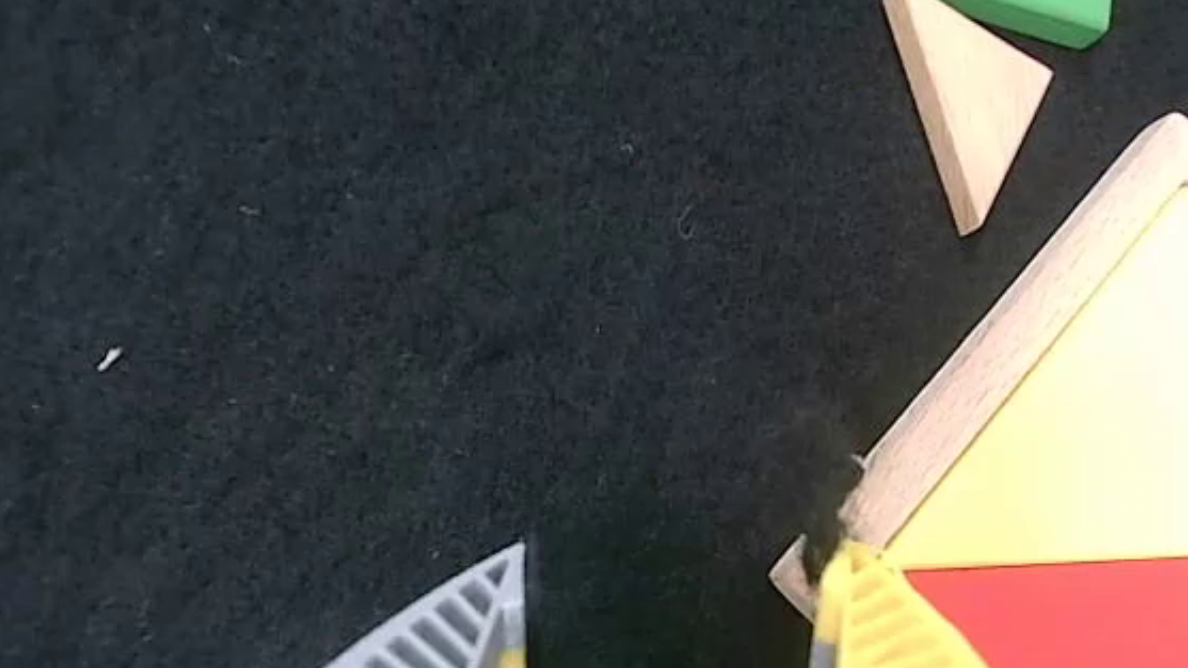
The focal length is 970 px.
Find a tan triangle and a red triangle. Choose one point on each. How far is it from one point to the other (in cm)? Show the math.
Tan triangle: pixel (980, 88), depth ≈ 18.0 cm
Red triangle: pixel (1112, 651), depth ≈ 16.8 cm
Difference in the image plane ≈ 10.3 cm
Depth difference = 18.0 - 16.8 = 1.2 cm
Straight-line distance = sqrt(difference in the image plane^2 + depth difference^2) = sqrt(10.3^2 + 1.2^2) = 10.4 cm
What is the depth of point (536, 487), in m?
0.160
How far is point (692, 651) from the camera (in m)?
0.160
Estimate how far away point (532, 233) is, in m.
0.166
